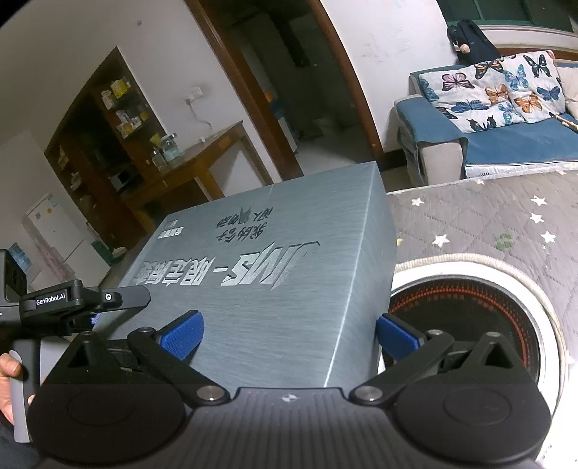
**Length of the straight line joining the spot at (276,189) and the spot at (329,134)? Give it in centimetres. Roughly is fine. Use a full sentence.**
A straight line from the spot at (276,189) to the spot at (329,134) would be 341 cm long.

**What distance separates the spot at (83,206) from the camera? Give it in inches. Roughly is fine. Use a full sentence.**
Relative to the camera, the spot at (83,206) sits at a depth of 120 in.

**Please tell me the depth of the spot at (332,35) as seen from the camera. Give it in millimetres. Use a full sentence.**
The range from the camera to the spot at (332,35) is 1327 mm.

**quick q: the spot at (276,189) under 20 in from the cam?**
Yes.

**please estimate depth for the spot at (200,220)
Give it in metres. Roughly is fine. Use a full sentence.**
The estimated depth of the spot at (200,220) from the camera is 0.22 m.

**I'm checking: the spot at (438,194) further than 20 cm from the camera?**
Yes.

